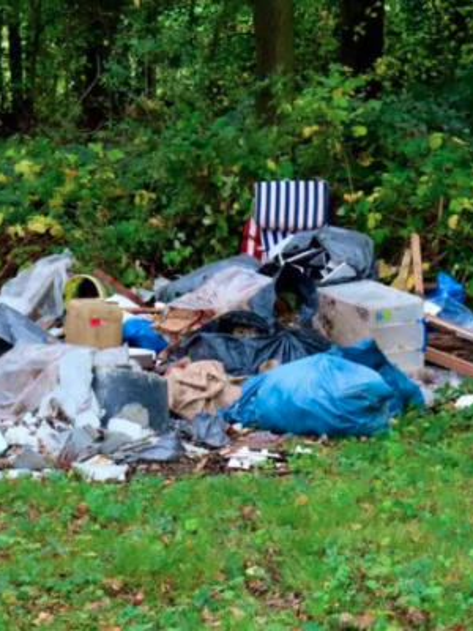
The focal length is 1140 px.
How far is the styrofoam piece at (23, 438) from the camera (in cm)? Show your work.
Edge pixels: (5, 432), (37, 439)
True size: about 20.4 cm
Size in the image = sqrt((37 - 5)^2 + (439 - 432)^2) = 33 px
Distance from the camera = focal length * true size / size in the image = 1140 * 20.4 / 33 = 704.7 cm
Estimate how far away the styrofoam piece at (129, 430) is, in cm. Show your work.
Edge pixels: (108, 421), (151, 434)
True size: about 28.5 cm
Size in the image = sqrt((151 - 108)^2 + (434 - 421)^2) = 45 px
Distance from the camera = focal length * true size / size in the image = 1140 * 28.5 / 45 = 722.0 cm
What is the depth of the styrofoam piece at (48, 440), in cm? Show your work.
Edge pixels: (36, 428), (59, 449)
True size: about 19.4 cm
Size in the image = sqrt((59 - 36)^2 + (449 - 428)^2) = 31 px
Distance from the camera = focal length * true size / size in the image = 1140 * 19.4 / 31 = 713.4 cm
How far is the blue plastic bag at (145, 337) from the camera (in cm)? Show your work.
Edge pixels: (122, 340), (166, 340)
True size: about 34.8 cm
Size in the image = 166 - 122 = 44 px
Distance from the camera = focal length * true size / size in the image = 1140 * 34.8 / 44 = 901.6 cm
